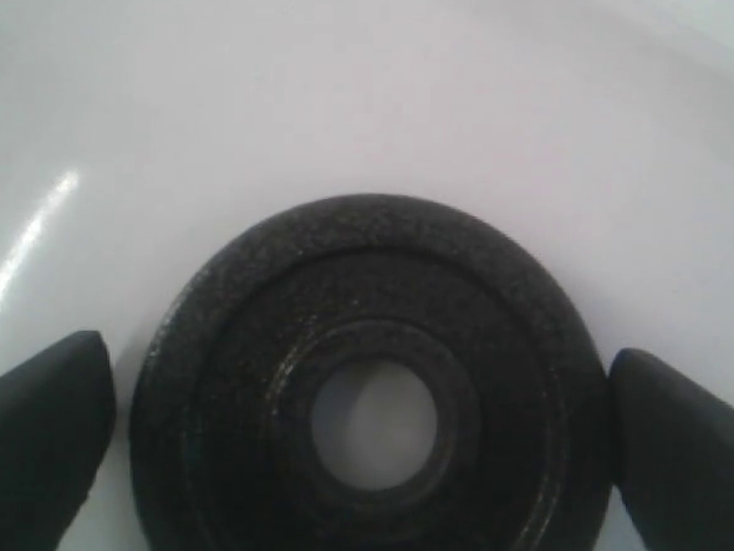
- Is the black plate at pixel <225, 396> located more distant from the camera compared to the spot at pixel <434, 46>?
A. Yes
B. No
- B
